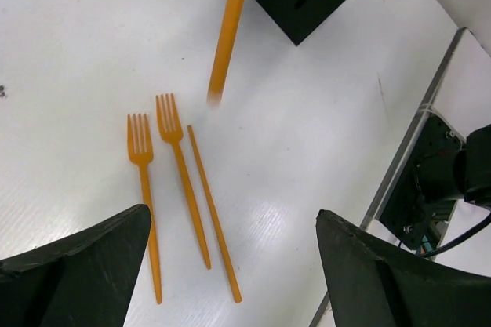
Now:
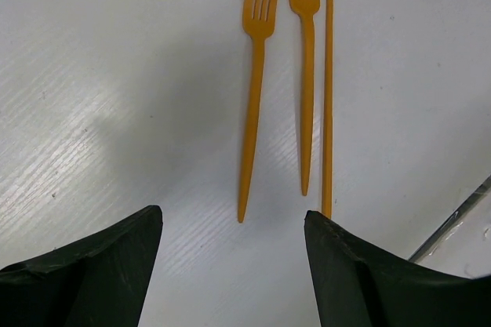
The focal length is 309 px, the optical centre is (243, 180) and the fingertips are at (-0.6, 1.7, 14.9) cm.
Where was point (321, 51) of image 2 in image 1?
[192, 162]
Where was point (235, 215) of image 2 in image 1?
[153, 300]
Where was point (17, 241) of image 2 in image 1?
out of view
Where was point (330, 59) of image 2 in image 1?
[201, 166]
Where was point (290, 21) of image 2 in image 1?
[164, 148]
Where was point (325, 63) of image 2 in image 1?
[198, 169]
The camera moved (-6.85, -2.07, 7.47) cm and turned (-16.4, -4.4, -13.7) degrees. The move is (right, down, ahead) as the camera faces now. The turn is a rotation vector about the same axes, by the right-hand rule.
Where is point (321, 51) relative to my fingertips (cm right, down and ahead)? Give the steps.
Match in image 1: (192, 162)
Lens distortion: small
Corrected for the turn = (192, 162) rotated by (16.4, 4.4, 13.7) degrees = (231, 61)
Disparity in x = 231 - 321 = -90 px
Pixels from centre = 231 - 243 = -12 px
Depth = (focal length * move right - pixels from centre * move ahead) / disparity = (309 * (-6.85) - (-12) * 7.47) / (-90) = (-2116.65 - (-89.64)) / (-90) = -2027.01 / (-90) = 22.5 cm
Right of the camera = (x - centre x) * depth / focal length = (321 - 243) * 22.5 / 309 = 5.7 cm
Down from the camera = (y - centre y) * depth / focal length = (51 - 180) * 22.5 / 309 = -9.4 cm
Offset = (right, down, depth) - fingertips = (5.7, -9.4, 22.5) - (-0.6, 1.7, 14.9) = (6.3, -11.1, 7.6) cm
Between the fingers? no
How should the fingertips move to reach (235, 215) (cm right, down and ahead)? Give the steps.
Match in image 1: (153, 300)
Lens distortion: small
Corrected for the turn = (153, 300) rotated by (16.4, 4.4, 13.7) degrees = (169, 186)
Disparity in x = 169 - 235 = -66 px
Pixels from centre = 169 - 243 = -74 px
Depth = (focal length * move right - pixels from centre * move ahead) / disparity = (309 * (-6.85) - (-74) * 7.47) / (-66) = (-2116.65 - (-552.78)) / (-66) = -1563.87 / (-66) = 23.7 cm
Right of the camera = (x - centre x) * depth / focal length = (235 - 243) * 23.7 / 309 = -0.6 cm
Down from the camera = (y - centre y) * depth / focal length = (215 - 180) * 23.7 / 309 = 2.7 cm
Offset = (right, down, depth) - fingertips = (-0.6, 2.7, 23.7) - (-0.6, 1.7, 14.9) = (0.0, 1.0, 8.8) cm
Between the fingers? no
